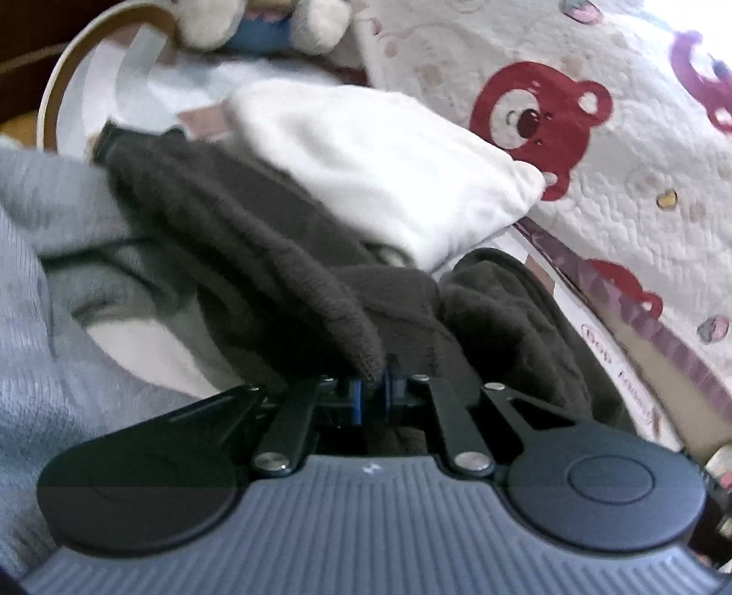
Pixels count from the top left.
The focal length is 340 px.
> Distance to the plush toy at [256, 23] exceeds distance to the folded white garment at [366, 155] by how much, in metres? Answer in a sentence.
From the camera, the plush toy at [256, 23] is more distant than the folded white garment at [366, 155] by 0.130 metres.
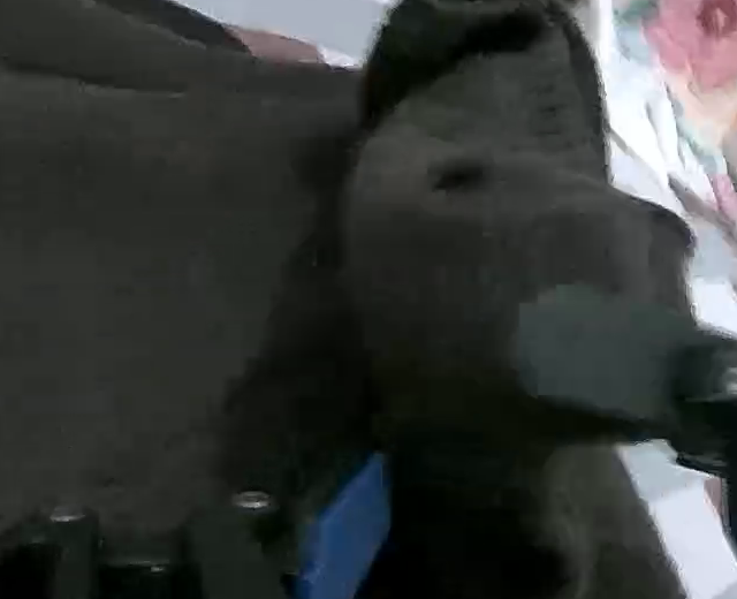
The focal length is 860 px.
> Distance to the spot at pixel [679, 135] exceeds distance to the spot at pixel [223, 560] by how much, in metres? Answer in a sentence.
From the camera, the spot at pixel [679, 135] is more distant than the spot at pixel [223, 560] by 0.621 metres.
